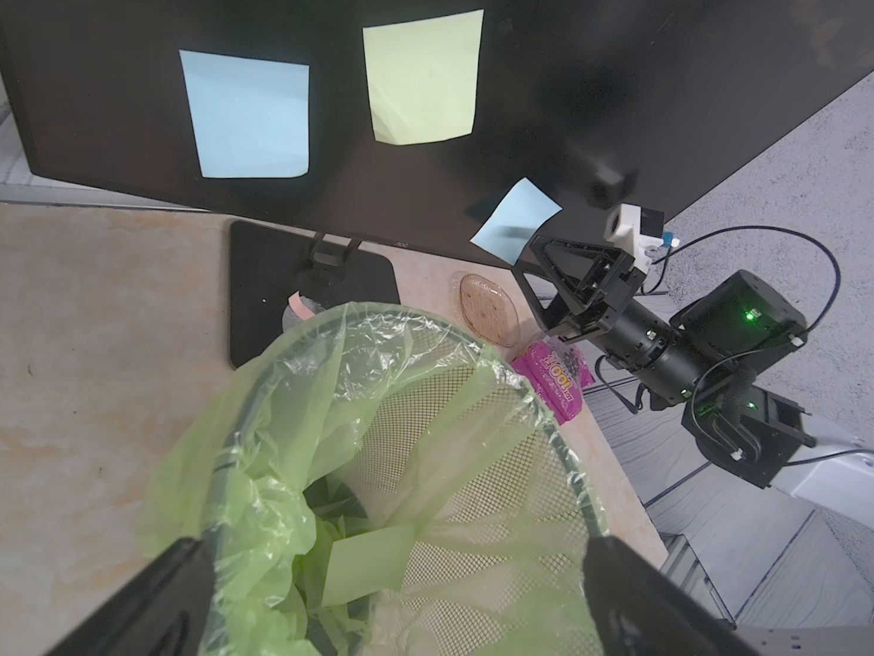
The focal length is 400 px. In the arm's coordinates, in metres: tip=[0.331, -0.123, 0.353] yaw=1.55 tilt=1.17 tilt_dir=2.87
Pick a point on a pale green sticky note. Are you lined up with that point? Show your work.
Pale green sticky note: at (421, 58)
Spot straight below the gripper: (267, 573)
Gap right in the picture ≈ 0.027 m
Gap up in the picture ≈ 0.258 m
Picture right, in the arm's axes = (cos(yaw), sin(yaw)) = (cos(1.55), sin(1.55)) = (0.021, 1.000)
Picture up, in the arm's axes = (-sin(yaw), cos(yaw)) = (-1.000, 0.021)
Move = gap right × picture right + gap up × picture up = 0.027 × (0.021, 1.000) + 0.258 × (-1.000, 0.021) = (-0.257, 0.032) m
New position = tip + move = (0.331, -0.123) + (-0.257, 0.032) = (0.074, -0.091) m
Length of the move = √((-0.257)² + 0.032²) = 0.259 m
Lined up (within 0.02 m)? 0.259 ≥ 0.02, so no
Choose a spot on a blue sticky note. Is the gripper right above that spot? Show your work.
Blue sticky note: at (247, 97)
Spot straight below the gripper: (267, 573)
Gap right in the picture ≈ -0.062 m
Gap up in the picture ≈ 0.244 m
Picture right, in the arm's axes = (cos(yaw), sin(yaw)) = (cos(1.55), sin(1.55)) = (0.021, 1.000)
Picture up, in the arm's axes = (-sin(yaw), cos(yaw)) = (-1.000, 0.021)
Move = gap right × picture right + gap up × picture up = -0.062 × (0.021, 1.000) + 0.244 × (-1.000, 0.021) = (-0.245, -0.057) m
New position = tip + move = (0.331, -0.123) + (-0.245, -0.057) = (0.086, -0.180) m
Length of the move = √((-0.245)² + (-0.057)²) = 0.252 m
Lined up (within 0.02 m)? 0.252 ≥ 0.02, so no
